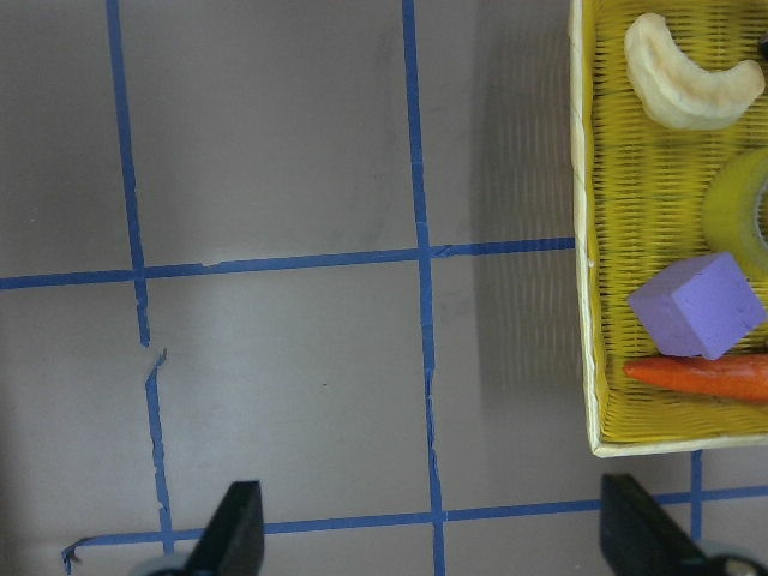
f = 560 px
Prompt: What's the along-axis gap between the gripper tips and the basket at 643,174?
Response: 323 millimetres

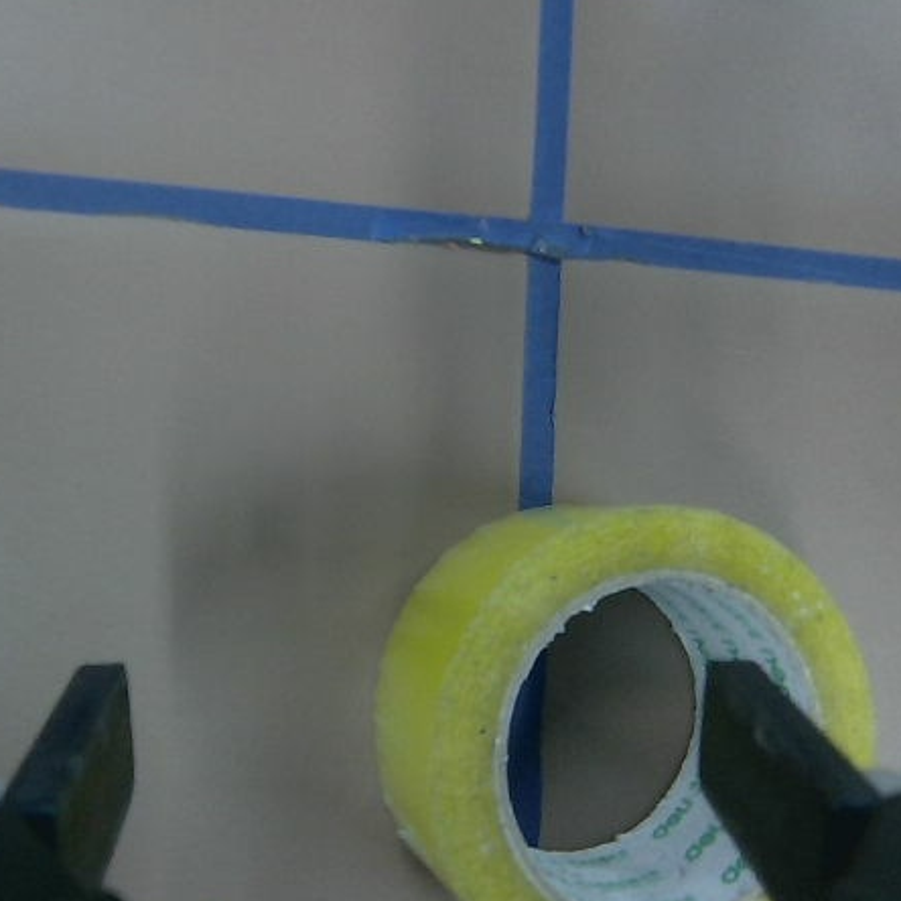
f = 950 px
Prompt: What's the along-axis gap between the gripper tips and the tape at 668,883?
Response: 59 millimetres

